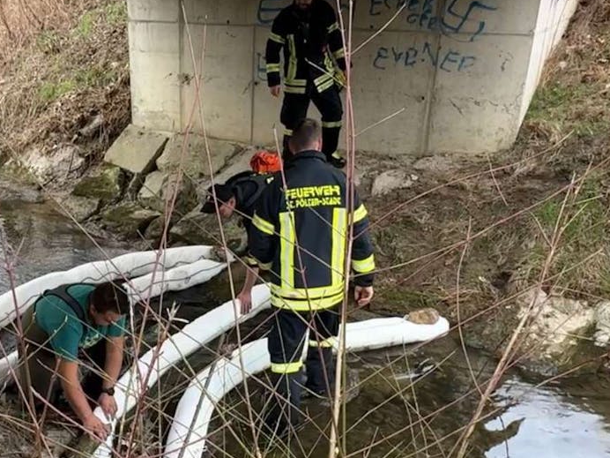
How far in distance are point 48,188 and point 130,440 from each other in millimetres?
7830

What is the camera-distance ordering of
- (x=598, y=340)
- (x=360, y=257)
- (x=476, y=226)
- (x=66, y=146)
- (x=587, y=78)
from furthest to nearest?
1. (x=66, y=146)
2. (x=587, y=78)
3. (x=476, y=226)
4. (x=598, y=340)
5. (x=360, y=257)

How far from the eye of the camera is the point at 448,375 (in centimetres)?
498

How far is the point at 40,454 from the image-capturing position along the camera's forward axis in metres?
1.35

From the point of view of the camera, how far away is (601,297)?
5415 mm

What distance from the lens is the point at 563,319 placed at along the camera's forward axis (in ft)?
17.4

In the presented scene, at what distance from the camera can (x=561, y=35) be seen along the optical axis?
7920 millimetres

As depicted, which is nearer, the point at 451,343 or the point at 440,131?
the point at 451,343

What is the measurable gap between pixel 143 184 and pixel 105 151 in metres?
1.24

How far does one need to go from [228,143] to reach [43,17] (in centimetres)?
564

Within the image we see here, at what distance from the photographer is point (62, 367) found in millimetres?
3036

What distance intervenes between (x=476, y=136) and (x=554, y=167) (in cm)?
77

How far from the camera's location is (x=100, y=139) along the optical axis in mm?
9055

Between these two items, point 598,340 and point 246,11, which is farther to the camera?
point 246,11

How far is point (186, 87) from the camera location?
8.19m

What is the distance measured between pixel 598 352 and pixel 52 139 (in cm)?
748

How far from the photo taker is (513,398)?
4707mm

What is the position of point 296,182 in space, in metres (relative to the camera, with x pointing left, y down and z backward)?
(0.08, -0.27, -3.78)

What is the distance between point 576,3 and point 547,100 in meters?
1.74

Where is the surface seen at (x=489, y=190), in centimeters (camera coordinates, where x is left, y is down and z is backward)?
(-164, -35, -647)

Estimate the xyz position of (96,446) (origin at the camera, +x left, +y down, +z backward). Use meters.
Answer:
(1.11, 1.16, -3.19)

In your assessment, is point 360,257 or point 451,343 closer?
point 360,257

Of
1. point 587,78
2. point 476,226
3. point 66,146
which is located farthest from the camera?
point 66,146
